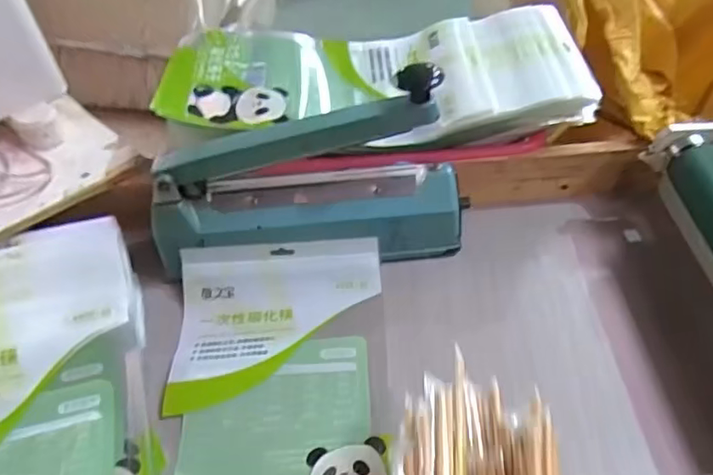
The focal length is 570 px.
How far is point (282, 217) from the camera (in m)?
0.51
